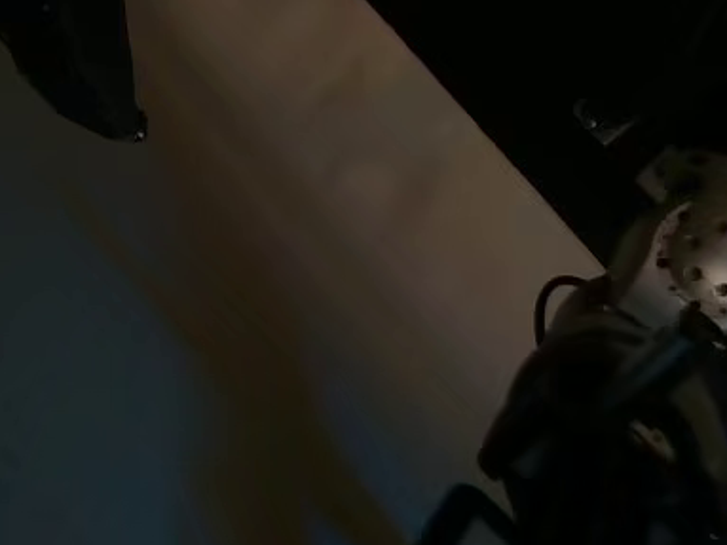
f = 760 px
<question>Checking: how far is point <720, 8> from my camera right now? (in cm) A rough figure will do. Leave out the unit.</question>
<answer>8</answer>
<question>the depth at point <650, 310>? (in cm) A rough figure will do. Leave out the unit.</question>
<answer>31</answer>
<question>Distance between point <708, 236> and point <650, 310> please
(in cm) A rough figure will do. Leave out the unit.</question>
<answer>4</answer>
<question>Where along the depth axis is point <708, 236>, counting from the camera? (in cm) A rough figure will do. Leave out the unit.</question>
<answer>32</answer>
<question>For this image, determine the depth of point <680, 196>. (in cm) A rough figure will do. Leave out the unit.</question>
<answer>33</answer>
